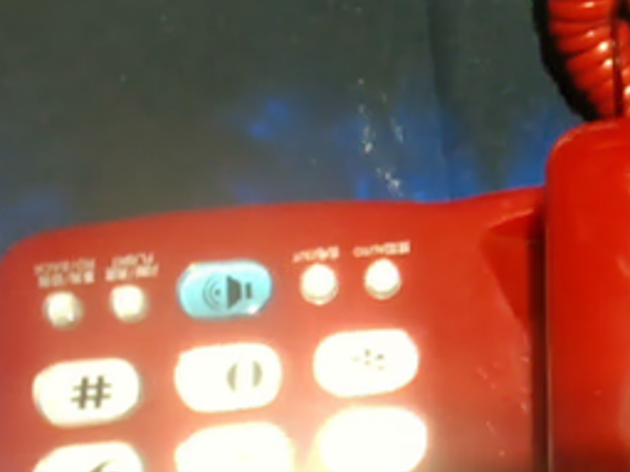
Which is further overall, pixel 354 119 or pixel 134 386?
pixel 354 119

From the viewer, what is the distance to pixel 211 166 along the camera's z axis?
0.953ft

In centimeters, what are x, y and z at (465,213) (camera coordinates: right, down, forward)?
(3.6, -0.5, 26.4)

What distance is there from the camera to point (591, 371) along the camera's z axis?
18.7 cm

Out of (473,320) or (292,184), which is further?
(292,184)

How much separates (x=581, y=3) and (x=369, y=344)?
9.0 centimetres

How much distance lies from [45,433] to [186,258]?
0.160ft

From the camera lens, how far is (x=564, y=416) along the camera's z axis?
191 millimetres

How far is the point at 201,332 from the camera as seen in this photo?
257 millimetres

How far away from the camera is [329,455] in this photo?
247 mm

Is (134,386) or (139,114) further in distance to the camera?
(139,114)

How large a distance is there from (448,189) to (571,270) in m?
0.09

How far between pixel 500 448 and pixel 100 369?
3.58 inches

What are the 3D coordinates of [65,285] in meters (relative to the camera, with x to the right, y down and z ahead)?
(-0.056, 0.011, 0.266)

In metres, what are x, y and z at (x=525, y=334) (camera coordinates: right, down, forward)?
(0.048, 0.023, 0.254)

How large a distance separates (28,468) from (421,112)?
12.5cm

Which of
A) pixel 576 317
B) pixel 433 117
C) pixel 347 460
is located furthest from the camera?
pixel 433 117

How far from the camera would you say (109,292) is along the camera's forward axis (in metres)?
0.26

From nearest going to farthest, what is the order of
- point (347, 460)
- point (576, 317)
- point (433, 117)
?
1. point (576, 317)
2. point (347, 460)
3. point (433, 117)

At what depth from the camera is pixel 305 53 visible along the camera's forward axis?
290mm

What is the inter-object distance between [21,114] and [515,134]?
4.86 inches

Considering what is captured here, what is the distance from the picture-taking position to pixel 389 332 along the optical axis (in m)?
0.25

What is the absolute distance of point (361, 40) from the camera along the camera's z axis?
0.949ft
